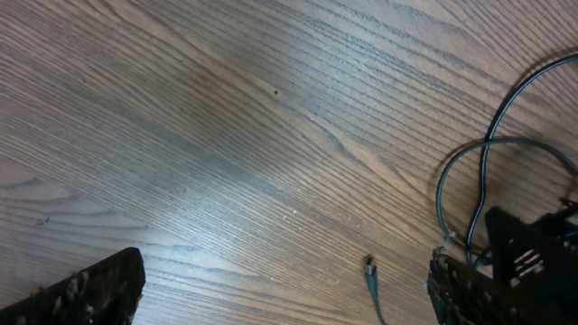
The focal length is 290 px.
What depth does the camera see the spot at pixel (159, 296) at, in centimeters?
29.4cm
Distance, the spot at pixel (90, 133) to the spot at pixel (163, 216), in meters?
0.090m
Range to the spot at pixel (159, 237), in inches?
10.6in
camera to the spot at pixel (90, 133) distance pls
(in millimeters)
231mm
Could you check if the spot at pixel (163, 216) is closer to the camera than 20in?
yep
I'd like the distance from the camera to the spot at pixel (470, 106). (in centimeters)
25.3cm
